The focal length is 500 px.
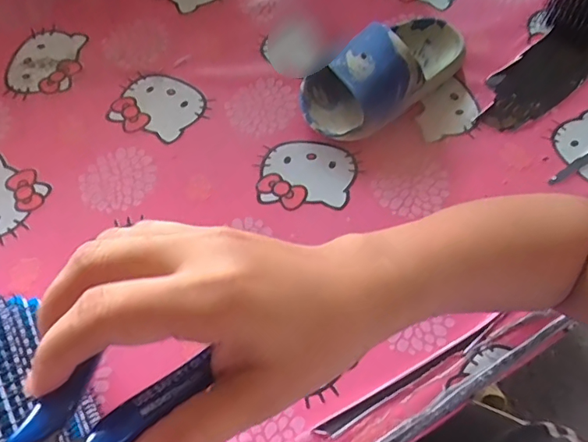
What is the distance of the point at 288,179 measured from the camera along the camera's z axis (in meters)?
0.444

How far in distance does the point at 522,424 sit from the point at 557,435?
3.2 cm

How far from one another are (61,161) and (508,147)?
39.9cm

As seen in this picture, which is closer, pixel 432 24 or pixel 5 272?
pixel 5 272

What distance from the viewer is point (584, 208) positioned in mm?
292

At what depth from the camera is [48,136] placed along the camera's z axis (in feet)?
1.519

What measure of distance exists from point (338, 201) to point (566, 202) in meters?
0.182

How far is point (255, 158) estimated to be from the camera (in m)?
0.453

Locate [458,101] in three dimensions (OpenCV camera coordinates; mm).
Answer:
(156, -113, 478)

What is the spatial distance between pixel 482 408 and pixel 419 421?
0.723ft

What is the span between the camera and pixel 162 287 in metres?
0.161

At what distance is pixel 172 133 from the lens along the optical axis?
465 mm

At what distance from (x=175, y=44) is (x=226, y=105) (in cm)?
9.5

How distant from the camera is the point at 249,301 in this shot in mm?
168

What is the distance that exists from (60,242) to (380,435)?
0.295 metres

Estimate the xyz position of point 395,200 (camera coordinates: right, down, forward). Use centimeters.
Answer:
(8.8, -1.8, 43.2)

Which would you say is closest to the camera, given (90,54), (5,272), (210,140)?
(5,272)

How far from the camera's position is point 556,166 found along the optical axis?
17.71 inches

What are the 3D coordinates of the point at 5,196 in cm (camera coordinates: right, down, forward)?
(-25.1, -2.1, 43.6)

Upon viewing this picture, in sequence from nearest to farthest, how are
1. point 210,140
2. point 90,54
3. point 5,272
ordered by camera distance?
point 5,272, point 210,140, point 90,54

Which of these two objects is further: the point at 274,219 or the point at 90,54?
the point at 90,54

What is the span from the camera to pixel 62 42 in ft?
1.677

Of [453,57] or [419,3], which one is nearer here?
[453,57]
